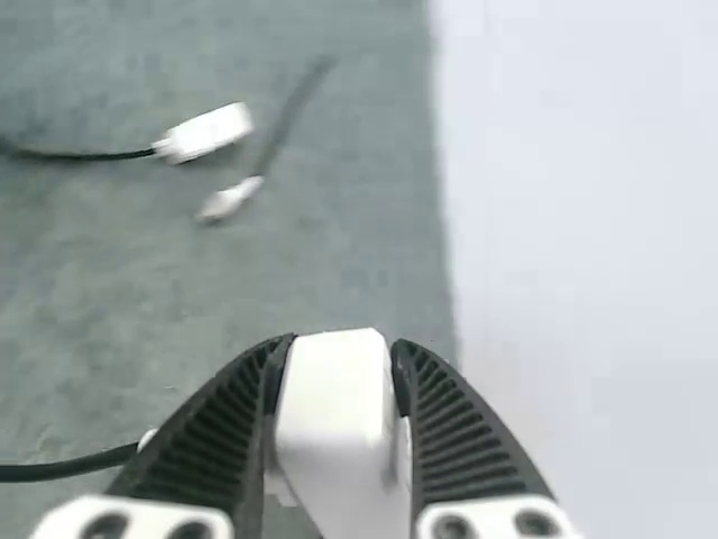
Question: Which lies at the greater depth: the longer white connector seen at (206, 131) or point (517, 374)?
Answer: Point (517, 374).

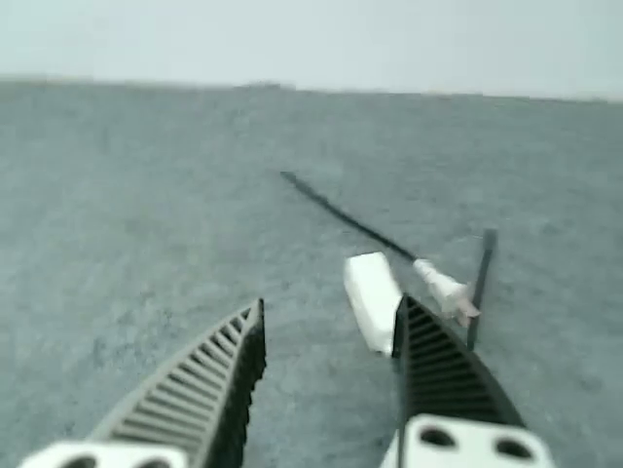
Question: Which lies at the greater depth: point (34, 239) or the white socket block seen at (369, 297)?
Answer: Point (34, 239).

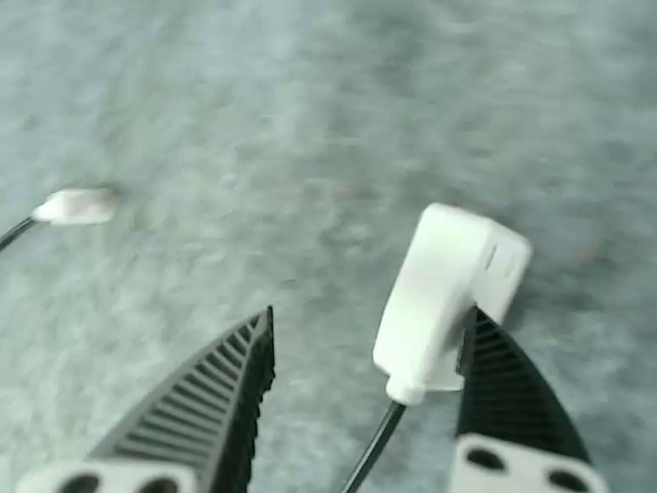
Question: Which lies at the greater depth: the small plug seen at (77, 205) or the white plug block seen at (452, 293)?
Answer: The small plug.

